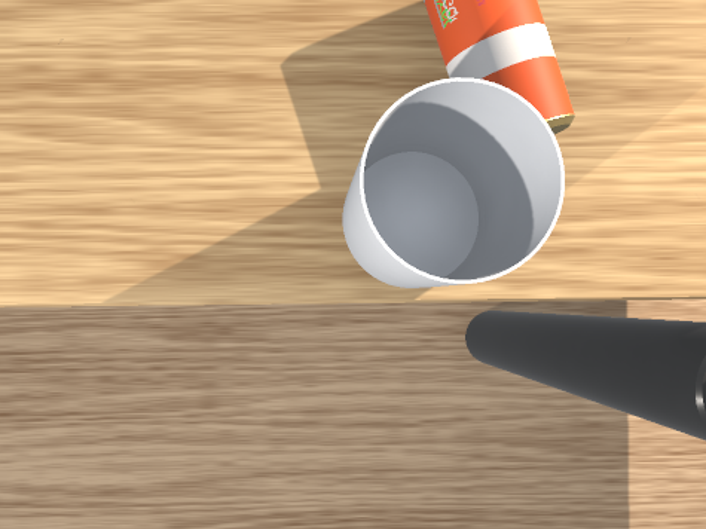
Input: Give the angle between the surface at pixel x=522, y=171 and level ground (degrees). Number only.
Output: 90
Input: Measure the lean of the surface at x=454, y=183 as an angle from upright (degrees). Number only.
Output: 90
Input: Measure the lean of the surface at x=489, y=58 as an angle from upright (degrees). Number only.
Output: 61
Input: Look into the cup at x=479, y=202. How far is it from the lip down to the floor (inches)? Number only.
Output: 6
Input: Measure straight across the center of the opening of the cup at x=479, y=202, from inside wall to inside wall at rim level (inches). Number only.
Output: 4
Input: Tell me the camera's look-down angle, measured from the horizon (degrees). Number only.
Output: 85
